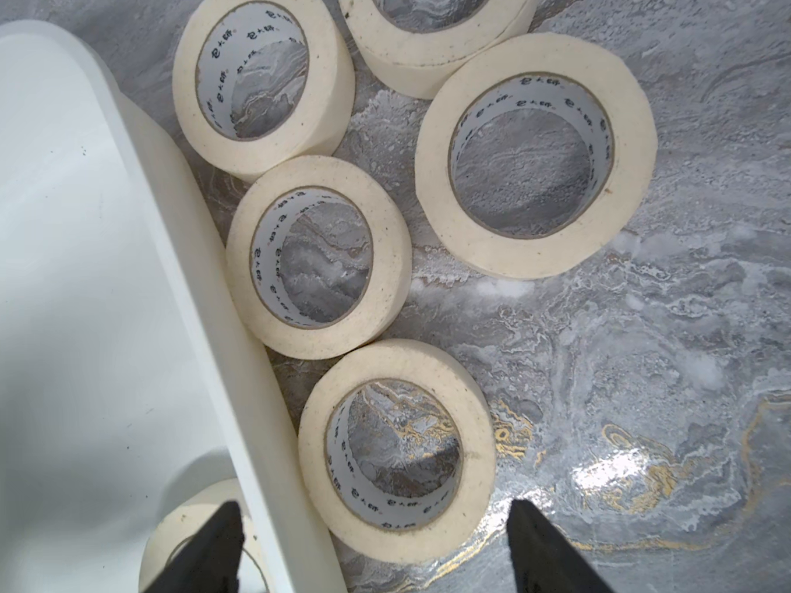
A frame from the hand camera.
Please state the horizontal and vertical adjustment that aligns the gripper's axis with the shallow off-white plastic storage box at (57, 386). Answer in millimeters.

left: 268 millimeters and down: 114 millimeters

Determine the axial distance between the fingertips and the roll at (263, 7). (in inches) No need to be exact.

9 inches

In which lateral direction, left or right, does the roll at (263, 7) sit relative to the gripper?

left

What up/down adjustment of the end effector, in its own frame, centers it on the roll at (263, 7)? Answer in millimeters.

up: 133 millimeters

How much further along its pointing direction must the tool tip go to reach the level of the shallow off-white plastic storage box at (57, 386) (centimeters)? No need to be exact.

20 centimeters

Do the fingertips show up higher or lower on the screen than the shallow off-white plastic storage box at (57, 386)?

lower

